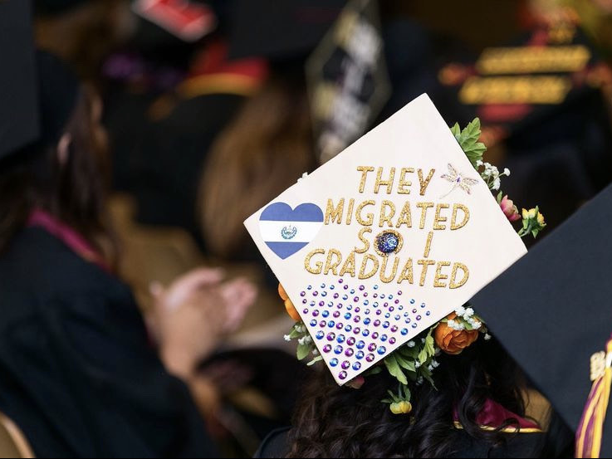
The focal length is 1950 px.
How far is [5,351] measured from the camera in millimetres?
3497

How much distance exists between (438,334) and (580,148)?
8.46 ft

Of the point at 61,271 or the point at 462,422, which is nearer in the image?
the point at 462,422

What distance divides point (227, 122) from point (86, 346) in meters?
2.69

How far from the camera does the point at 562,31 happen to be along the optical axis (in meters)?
4.93

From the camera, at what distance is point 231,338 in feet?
16.0

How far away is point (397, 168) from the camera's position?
2393 mm

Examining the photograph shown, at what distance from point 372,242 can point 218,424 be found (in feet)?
6.38

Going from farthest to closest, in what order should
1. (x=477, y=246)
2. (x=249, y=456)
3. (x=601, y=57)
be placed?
(x=601, y=57) → (x=249, y=456) → (x=477, y=246)

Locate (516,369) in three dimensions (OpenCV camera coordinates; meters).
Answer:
(0.27, 0.18, 2.50)

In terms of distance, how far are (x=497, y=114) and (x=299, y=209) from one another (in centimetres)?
252

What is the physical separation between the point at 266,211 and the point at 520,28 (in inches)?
209

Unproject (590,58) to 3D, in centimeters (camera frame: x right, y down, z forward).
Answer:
(70, -42, 479)

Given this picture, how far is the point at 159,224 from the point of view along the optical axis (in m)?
6.33

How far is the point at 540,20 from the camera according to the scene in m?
5.21

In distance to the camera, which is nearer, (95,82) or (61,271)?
(61,271)

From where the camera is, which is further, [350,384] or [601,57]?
[601,57]

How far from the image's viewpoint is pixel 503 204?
2385 millimetres

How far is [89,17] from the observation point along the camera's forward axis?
23.9 ft

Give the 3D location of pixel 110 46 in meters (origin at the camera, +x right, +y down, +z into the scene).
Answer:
(-0.73, -0.69, 7.28)

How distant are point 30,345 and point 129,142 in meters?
3.25

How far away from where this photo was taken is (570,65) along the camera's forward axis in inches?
190

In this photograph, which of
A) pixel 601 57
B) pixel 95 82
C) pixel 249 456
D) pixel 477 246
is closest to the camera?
pixel 477 246
